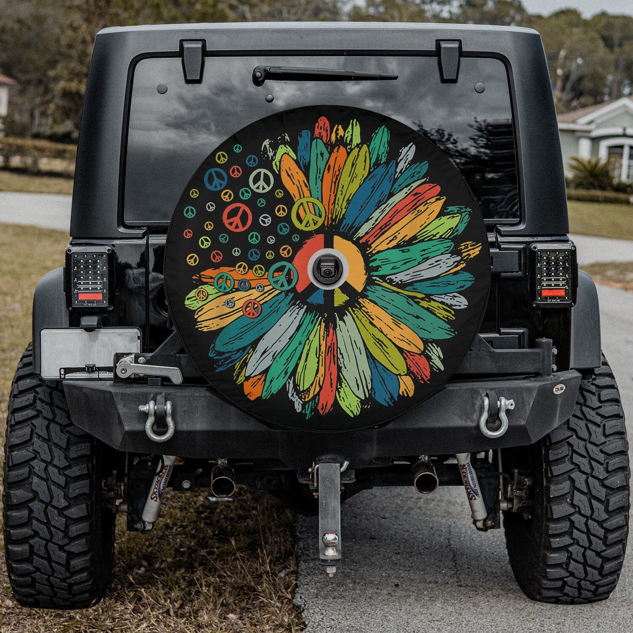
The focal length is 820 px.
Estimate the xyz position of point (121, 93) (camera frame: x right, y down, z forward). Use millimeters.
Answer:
(-662, -759, 2773)

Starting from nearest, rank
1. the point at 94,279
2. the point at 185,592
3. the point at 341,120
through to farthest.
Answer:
the point at 341,120, the point at 94,279, the point at 185,592

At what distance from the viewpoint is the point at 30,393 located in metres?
2.92

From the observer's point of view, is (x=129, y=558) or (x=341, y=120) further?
(x=129, y=558)

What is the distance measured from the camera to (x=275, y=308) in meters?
2.26

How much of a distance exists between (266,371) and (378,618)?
1.24 meters

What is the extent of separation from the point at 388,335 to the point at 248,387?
0.43 m

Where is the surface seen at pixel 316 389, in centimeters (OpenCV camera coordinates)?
(0, 21, 231)

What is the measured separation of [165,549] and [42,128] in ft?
206

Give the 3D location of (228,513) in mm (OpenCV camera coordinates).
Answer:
(-439, 977, 4047)

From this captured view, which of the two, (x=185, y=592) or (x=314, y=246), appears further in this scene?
(x=185, y=592)

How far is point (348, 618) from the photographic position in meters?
3.00

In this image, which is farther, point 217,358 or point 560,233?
point 560,233

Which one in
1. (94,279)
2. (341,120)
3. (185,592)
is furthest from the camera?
(185,592)

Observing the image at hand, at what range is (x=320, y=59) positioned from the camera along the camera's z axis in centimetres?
280

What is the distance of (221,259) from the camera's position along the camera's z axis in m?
2.26

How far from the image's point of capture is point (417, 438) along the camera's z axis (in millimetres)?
2533

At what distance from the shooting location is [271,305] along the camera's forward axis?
2260 mm

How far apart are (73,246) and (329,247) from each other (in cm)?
92

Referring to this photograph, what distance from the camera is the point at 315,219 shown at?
225cm

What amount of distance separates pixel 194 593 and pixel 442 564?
108 cm

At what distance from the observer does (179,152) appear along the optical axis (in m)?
2.78

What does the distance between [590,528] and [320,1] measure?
114 feet
